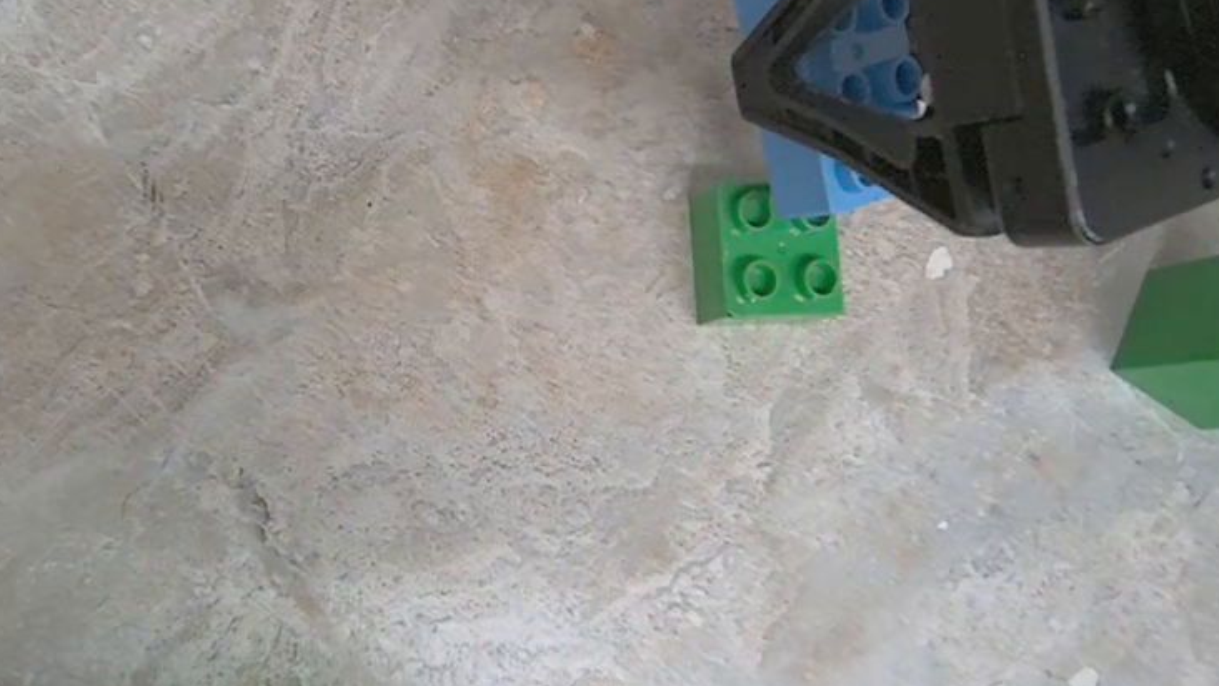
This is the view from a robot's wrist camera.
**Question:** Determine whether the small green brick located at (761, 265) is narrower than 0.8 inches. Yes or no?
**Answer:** No.

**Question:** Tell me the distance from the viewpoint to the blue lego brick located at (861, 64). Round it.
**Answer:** That's 10 inches.

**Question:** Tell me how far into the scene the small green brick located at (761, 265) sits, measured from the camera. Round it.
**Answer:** Close to 11 inches.

